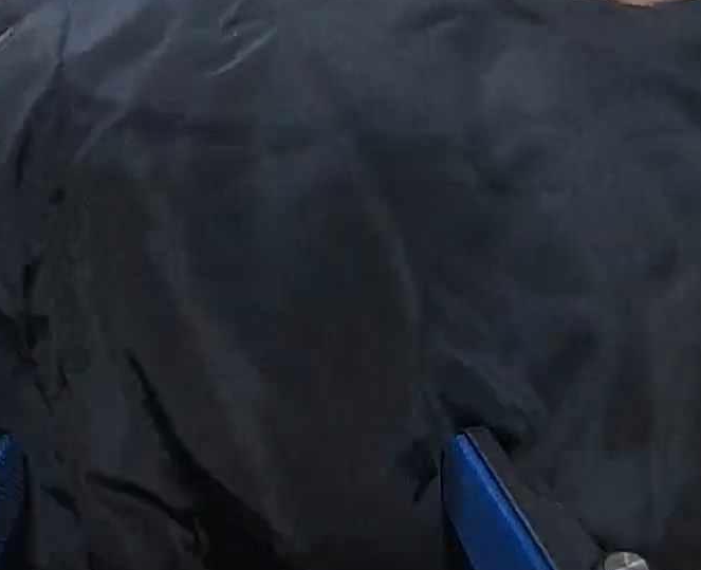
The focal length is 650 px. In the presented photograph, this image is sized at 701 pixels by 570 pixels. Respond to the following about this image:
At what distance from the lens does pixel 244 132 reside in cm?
11.5

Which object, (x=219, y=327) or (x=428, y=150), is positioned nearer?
(x=219, y=327)

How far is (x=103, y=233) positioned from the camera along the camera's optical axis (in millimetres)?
103

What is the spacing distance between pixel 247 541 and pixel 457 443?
0.121 ft

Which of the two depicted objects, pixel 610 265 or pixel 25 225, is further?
pixel 610 265

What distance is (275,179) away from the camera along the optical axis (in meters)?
0.113

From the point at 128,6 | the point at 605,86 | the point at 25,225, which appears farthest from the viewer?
the point at 605,86

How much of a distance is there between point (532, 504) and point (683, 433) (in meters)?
0.047

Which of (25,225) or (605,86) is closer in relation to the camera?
(25,225)

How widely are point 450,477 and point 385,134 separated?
2.56 inches

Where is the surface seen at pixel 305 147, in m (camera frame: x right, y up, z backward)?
(-0.008, 0.025, -0.117)

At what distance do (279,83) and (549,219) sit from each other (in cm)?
6.1

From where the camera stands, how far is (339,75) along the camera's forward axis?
0.425 ft

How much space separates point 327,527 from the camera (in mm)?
97

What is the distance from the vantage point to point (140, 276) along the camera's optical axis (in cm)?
10.2

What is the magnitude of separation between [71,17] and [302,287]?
80 mm

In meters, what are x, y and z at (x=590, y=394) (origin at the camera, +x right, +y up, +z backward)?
(0.046, -0.021, -0.118)

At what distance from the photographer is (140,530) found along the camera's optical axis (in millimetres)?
94

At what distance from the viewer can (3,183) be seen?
102mm

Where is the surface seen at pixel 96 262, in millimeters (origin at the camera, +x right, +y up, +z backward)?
(-42, 4, -102)

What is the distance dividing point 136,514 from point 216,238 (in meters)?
0.047

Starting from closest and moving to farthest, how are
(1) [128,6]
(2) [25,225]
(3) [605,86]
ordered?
(2) [25,225]
(1) [128,6]
(3) [605,86]

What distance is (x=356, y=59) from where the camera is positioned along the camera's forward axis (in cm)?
13.4
